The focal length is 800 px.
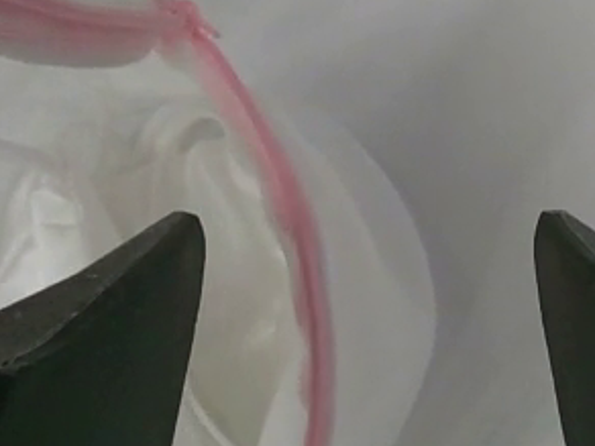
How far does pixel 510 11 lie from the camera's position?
0.311 m

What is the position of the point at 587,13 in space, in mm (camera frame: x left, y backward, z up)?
(-116, -302, 83)

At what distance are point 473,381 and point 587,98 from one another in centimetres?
11.6

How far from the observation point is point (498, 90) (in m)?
0.307

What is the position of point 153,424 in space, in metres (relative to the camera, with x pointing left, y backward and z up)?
(0.021, -0.126, -0.029)

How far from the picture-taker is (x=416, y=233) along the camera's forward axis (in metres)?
0.308

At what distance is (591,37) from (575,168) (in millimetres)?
54

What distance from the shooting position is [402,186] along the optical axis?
0.312m

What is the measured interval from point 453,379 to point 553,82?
0.120 m

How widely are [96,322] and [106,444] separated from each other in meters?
0.016

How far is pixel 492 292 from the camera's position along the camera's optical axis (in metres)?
0.297

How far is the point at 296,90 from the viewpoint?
32.9 cm

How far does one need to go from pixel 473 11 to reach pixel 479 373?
14.3 centimetres

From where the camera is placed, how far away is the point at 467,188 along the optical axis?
1.001 ft

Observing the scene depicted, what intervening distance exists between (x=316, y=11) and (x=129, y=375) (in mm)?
248

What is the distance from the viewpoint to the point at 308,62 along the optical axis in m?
0.331

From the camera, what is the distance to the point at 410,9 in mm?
322

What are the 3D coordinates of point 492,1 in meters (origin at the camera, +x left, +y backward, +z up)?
(-0.080, -0.313, 0.091)
